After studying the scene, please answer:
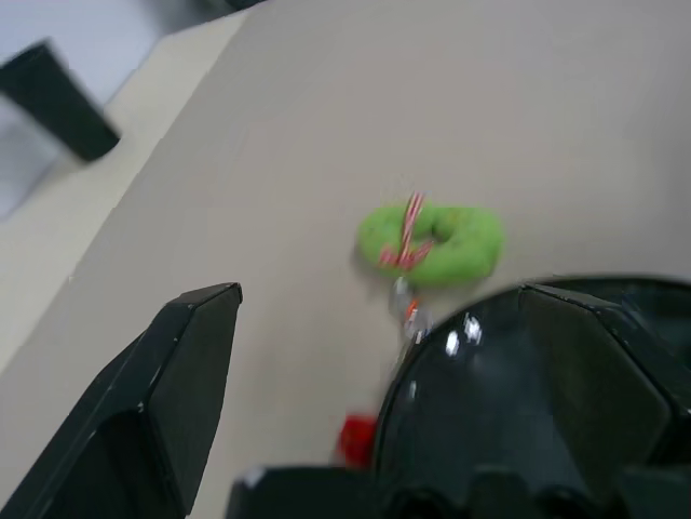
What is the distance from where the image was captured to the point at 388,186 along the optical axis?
11.62 inches

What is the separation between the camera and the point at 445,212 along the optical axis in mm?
237

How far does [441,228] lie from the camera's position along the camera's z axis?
0.233m

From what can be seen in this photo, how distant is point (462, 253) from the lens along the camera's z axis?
0.704 feet

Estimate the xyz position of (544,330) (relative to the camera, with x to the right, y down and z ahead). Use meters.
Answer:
(0.043, 0.015, 0.091)

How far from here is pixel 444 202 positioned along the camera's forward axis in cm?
26.6

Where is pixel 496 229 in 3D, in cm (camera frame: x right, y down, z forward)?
(7.9, -1.7, 22.1)

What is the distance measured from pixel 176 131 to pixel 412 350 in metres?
0.429

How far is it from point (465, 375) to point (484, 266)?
0.058 metres

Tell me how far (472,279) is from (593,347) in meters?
0.146

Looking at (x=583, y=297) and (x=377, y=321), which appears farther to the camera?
(x=377, y=321)

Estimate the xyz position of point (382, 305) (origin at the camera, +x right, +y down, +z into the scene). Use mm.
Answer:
(21, 23, 235)

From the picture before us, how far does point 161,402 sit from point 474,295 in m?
0.180

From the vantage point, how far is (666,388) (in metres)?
0.061

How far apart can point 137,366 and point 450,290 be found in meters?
0.180

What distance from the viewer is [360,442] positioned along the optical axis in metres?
0.185

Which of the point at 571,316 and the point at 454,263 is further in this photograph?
the point at 454,263

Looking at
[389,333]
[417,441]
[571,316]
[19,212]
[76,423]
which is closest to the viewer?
[76,423]

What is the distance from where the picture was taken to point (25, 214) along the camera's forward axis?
51.2cm

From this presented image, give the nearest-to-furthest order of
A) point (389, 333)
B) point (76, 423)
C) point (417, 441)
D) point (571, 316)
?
point (76, 423), point (571, 316), point (417, 441), point (389, 333)

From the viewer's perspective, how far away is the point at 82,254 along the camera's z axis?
0.414 m

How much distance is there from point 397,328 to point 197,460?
15.9cm

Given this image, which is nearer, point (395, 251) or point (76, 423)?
point (76, 423)
